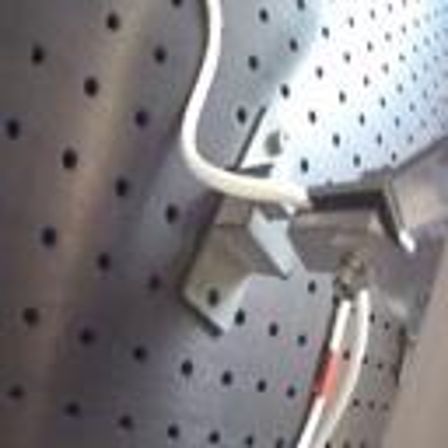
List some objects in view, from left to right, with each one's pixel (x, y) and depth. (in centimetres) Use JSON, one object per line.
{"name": "gray metal bracket", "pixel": [246, 239], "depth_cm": 15.9}
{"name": "white cable", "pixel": [264, 190], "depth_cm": 13.5}
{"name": "white cable", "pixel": [313, 425], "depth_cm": 21.5}

